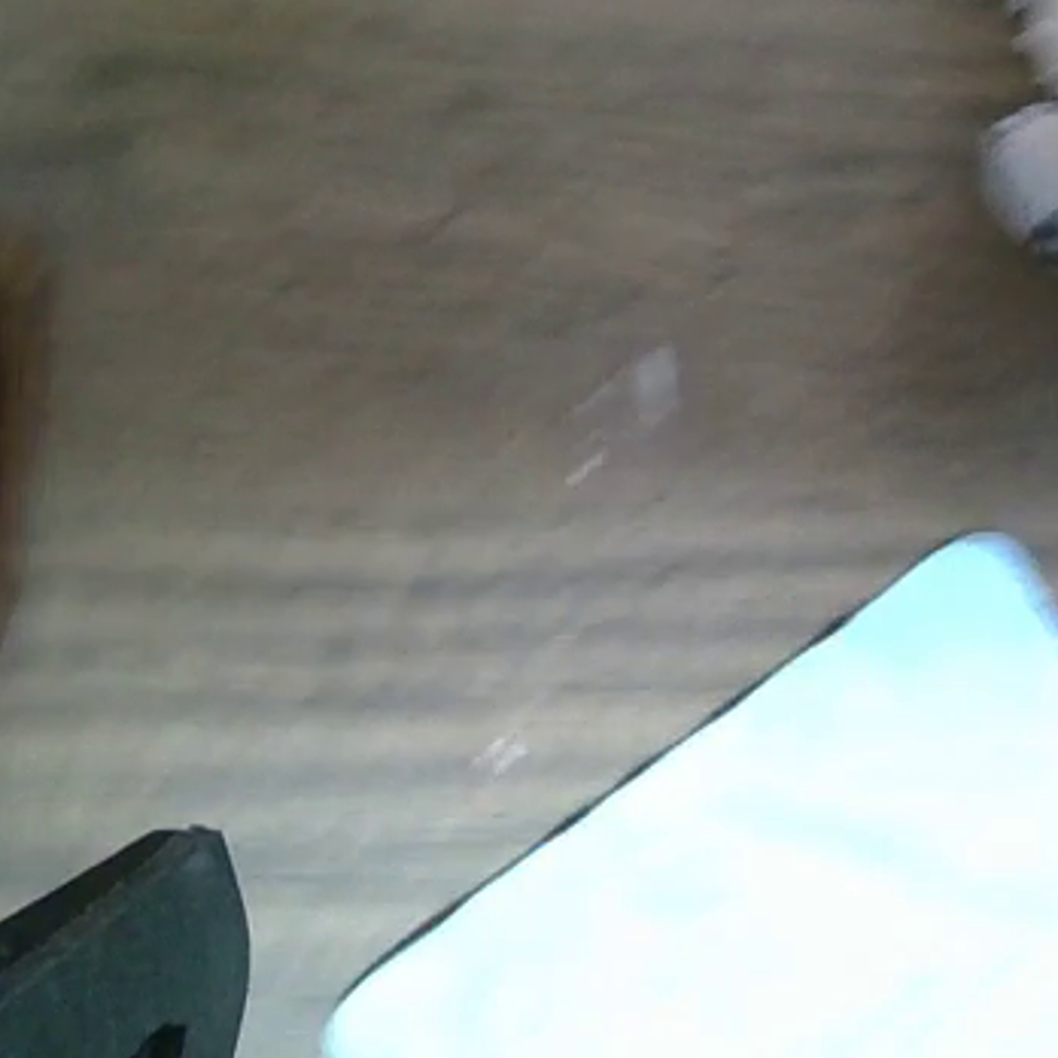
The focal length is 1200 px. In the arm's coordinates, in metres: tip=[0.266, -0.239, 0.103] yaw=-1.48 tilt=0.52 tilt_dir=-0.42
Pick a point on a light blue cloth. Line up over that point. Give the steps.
Light blue cloth: pixel (864, 940)
Going straight down, the gripper lands at: (550, 690)
Offset right in the picture ≈ 0.054 m
Offset up in the picture ≈ -0.047 m
Picture right, in the arm's axes = (cos(yaw), sin(yaw)) = (cos(-1.48), sin(-1.48)) = (0.091, -0.996)
Picture up, in the arm's axes = (-sin(yaw), cos(yaw)) = (0.996, 0.091)
Move = offset right × picture right + offset up × picture up = 0.054 × (0.091, -0.996) + (-0.047) × (0.996, 0.091) = (-0.042, -0.058) m
New position = tip + move = (0.266, -0.239) + (-0.042, -0.058) = (0.224, -0.297) m
Length of the move = √((-0.042)² + (-0.058)²) = 0.072 m
Lined up already (within 0.02 m)? 0.072 ≥ 0.02, so no
